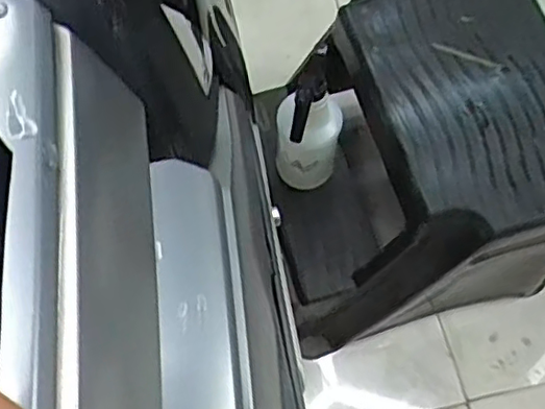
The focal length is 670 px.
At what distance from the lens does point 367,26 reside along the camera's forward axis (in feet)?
2.792

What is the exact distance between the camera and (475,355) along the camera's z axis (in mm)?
1067

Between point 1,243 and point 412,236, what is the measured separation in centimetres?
68.2

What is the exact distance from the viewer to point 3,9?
7.99 inches

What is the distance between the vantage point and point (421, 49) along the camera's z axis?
838mm

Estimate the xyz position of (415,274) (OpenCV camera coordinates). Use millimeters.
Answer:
(193, 95, 906)

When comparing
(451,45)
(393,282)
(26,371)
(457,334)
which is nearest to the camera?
(26,371)

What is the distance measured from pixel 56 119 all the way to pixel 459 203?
63.0 cm

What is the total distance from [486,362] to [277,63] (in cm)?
60.0

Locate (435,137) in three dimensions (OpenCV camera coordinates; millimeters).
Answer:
(193, -80, 796)

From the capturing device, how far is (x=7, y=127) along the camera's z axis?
18.9cm

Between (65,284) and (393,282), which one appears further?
(393,282)

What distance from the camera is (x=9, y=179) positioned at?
18.4 centimetres

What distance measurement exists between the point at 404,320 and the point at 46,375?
964 millimetres

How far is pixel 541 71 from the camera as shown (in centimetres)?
82.2

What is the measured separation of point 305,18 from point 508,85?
608mm

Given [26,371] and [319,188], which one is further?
[319,188]

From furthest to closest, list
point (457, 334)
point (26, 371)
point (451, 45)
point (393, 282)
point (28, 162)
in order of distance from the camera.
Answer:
point (457, 334)
point (393, 282)
point (451, 45)
point (28, 162)
point (26, 371)

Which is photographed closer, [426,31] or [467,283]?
[426,31]

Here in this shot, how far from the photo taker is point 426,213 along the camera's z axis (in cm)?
77.8

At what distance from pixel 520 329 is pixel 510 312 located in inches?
1.21

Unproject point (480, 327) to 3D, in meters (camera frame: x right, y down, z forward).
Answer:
(0.337, 0.198, 1.086)

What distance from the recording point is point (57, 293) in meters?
0.182
